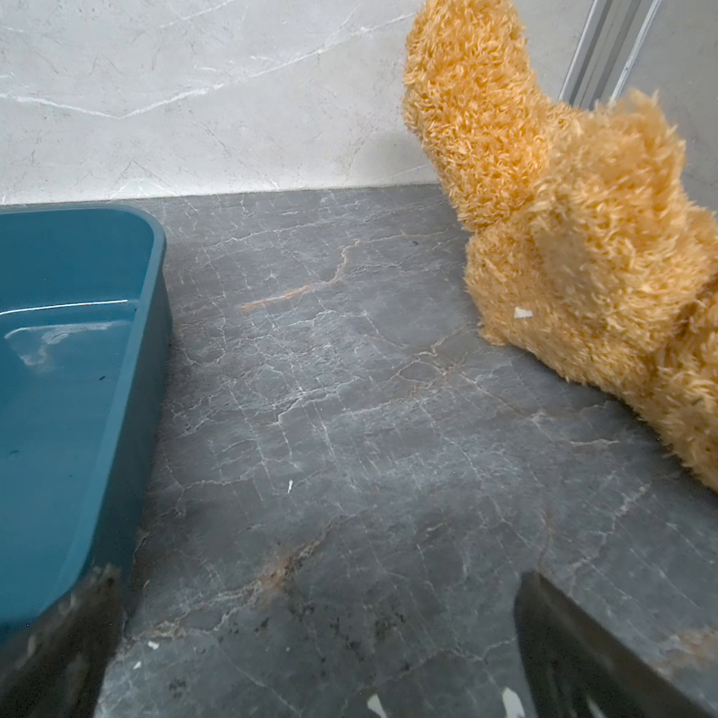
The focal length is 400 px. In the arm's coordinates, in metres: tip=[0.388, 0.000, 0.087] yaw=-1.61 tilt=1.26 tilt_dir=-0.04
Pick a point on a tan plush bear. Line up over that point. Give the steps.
Tan plush bear: at (636, 279)
Spot straight below the gripper: (322, 665)
Error right in the picture ≈ 0.114 m
Error up in the picture ≈ 0.093 m
Picture right, in the arm's axes = (cos(yaw), sin(yaw)) = (cos(-1.61), sin(-1.61)) = (-0.039, -0.999)
Picture up, in the arm's axes = (-sin(yaw), cos(yaw)) = (0.999, -0.039)
Move = error right × picture right + error up × picture up = 0.114 × (-0.039, -0.999) + 0.093 × (0.999, -0.039) = (0.088, -0.118) m
Target = tip + move = (0.388, 0.000) + (0.088, -0.118) = (0.476, -0.118) m
Distance to move = √(0.088² + (-0.118)²) = 0.147 m
Already lined up (within 0.02 m)? 0.147 ≥ 0.02, so no
